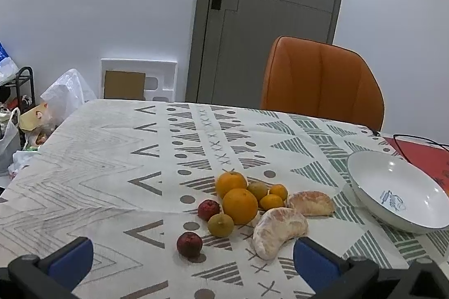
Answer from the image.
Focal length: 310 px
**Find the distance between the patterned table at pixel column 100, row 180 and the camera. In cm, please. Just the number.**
38.6

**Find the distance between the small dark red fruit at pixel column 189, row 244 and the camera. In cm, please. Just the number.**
29.8

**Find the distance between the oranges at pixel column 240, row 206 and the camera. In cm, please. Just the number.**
34.0

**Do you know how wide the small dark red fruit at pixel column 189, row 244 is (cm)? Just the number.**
2.6

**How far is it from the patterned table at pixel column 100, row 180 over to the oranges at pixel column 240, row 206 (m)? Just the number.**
0.183

